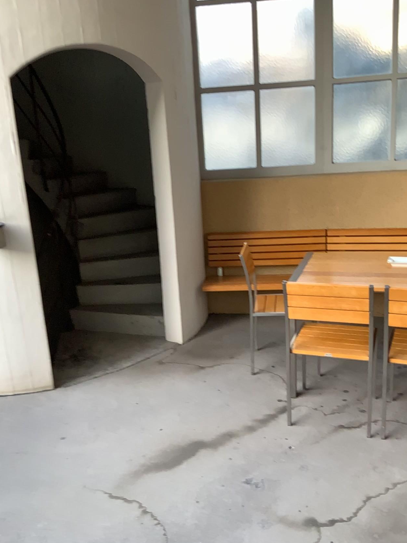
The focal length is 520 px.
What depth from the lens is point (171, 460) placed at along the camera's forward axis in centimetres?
263

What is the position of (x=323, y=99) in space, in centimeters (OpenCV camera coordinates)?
(103, -147, 446)

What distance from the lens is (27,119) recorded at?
15.5 ft

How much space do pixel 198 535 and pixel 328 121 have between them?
354cm

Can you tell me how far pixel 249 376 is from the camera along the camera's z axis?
11.7 ft

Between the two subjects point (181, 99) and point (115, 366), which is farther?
point (181, 99)

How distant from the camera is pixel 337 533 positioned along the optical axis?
2.08 metres

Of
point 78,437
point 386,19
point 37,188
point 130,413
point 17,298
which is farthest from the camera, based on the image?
point 37,188

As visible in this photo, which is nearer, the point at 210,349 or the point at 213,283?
the point at 210,349

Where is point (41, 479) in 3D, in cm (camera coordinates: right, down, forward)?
(-78, 101, 253)

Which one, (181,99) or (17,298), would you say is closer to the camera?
(17,298)

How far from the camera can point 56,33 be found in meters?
3.11

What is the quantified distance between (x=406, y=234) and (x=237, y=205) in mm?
1455

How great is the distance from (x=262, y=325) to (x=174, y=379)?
1.21 m

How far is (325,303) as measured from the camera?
2.66 metres

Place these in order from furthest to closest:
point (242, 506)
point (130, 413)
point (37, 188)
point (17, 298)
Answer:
point (37, 188) → point (17, 298) → point (130, 413) → point (242, 506)

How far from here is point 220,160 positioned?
185 inches

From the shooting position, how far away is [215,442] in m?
2.76

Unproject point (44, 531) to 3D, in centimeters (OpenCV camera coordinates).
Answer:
(-67, 109, 219)

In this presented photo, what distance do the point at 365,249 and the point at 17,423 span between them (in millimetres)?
2856

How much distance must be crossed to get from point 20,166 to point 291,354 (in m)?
2.14

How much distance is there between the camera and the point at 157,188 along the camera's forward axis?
3965mm

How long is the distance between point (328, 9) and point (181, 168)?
178 centimetres
